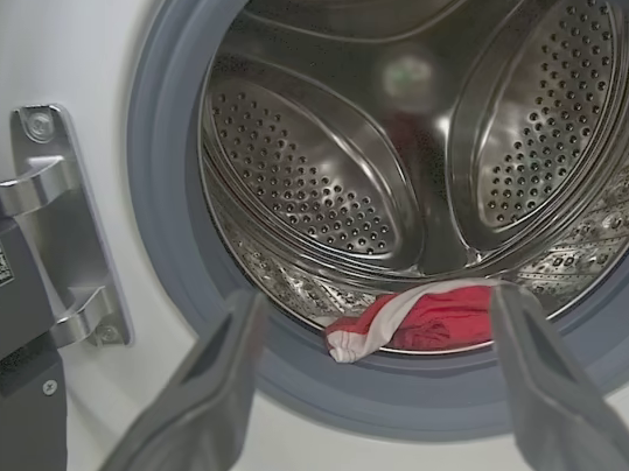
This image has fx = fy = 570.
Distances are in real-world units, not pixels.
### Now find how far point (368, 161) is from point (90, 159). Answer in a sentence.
From point (90, 159) to point (368, 161) it is 0.425 m.

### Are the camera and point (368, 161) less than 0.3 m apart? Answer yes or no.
no

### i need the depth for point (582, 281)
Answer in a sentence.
Point (582, 281) has a depth from the camera of 0.412 m.

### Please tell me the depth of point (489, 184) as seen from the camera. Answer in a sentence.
Along the camera's viewing axis, point (489, 184) is 0.704 m out.

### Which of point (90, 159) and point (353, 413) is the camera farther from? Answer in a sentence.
Seen from the camera, of point (90, 159) and point (353, 413) the further one is point (353, 413).

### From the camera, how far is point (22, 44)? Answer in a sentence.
The distance between the lens and point (22, 44) is 0.301 m.

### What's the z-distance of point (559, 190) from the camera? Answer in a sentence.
Along the camera's viewing axis, point (559, 190) is 0.695 m out.

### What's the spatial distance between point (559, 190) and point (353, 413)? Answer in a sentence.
Point (353, 413) lies at a distance from point (559, 190) of about 0.457 m.

